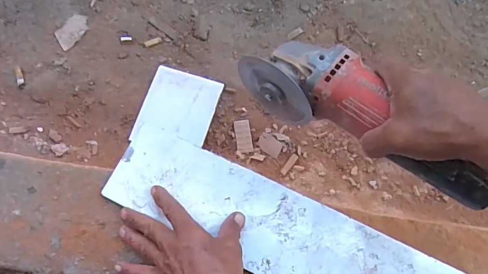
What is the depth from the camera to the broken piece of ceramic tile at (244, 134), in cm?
56.9
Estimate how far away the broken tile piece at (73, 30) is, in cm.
59.9
